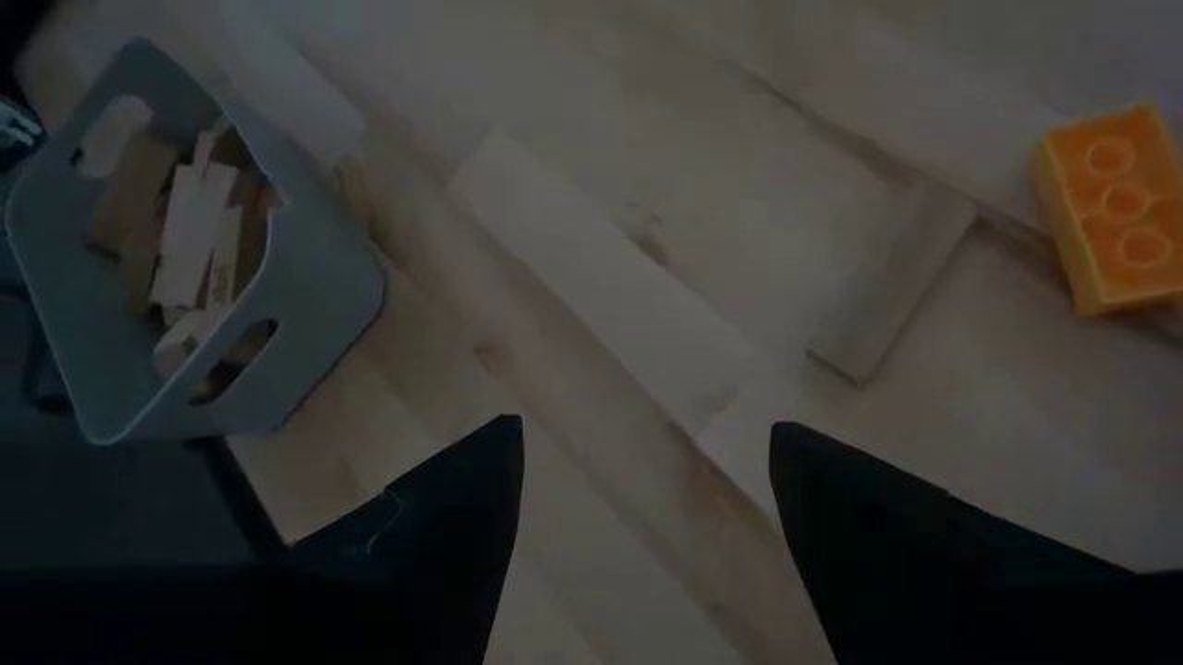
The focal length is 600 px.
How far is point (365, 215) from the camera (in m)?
0.35
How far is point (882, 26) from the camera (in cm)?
25.3
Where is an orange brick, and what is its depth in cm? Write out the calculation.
Pixel: (1109, 178)
Endpoints: (1092, 118), (1140, 308)
Size in pixels = sqrt((1140 - 1092)^2 + (308 - 118)^2) = 196 px
Actual size ≈ 6.6 cm
Distance = focal length * actual size / size in pixels = 600 * 6.6 / 196 = 20.2 cm
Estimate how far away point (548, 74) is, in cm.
31.5
